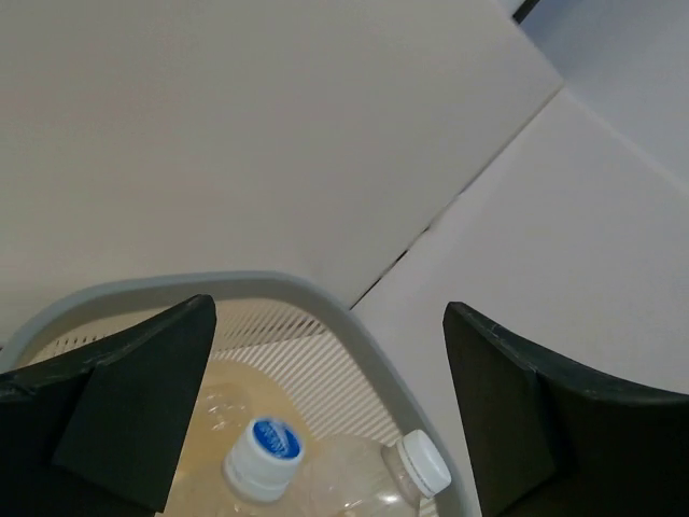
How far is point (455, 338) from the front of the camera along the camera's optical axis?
0.446ft

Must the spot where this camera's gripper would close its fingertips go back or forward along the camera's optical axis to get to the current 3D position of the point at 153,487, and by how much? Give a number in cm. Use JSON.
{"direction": "back", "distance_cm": 4.3}

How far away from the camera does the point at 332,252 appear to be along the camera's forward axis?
65.3 centimetres

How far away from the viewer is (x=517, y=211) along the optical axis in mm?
632

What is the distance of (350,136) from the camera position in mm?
468

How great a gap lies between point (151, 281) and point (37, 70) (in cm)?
16.4

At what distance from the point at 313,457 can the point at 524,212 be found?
488 mm

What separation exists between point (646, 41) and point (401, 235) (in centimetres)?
41.3

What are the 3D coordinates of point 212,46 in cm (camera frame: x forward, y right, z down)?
(31.6, -9.9, -16.2)

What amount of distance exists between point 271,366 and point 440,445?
155 mm

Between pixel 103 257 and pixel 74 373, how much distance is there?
404 millimetres

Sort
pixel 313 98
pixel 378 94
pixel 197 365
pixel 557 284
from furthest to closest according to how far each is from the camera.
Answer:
pixel 557 284
pixel 378 94
pixel 313 98
pixel 197 365

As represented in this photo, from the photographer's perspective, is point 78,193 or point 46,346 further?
point 78,193

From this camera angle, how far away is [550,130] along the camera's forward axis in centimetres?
60.1

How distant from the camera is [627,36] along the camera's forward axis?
1.773 feet

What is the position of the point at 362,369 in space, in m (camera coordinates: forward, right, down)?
(0.342, 0.014, 0.087)

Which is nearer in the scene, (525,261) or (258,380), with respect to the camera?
(258,380)

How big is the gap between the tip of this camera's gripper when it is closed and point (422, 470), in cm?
17.0

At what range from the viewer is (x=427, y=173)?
0.606 meters

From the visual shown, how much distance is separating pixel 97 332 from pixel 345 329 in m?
0.180

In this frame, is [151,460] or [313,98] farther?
[313,98]

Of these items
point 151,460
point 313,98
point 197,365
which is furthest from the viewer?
point 313,98

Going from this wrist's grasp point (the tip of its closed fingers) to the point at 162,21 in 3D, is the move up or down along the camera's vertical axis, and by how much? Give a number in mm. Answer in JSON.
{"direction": "up", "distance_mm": 181}

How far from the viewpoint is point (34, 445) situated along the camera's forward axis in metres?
0.065

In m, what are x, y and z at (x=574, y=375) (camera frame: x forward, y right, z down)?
(0.082, 0.045, 0.022)

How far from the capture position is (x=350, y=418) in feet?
1.133

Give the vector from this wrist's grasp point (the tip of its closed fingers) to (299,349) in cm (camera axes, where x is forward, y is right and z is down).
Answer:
(21.3, -3.2, 5.8)
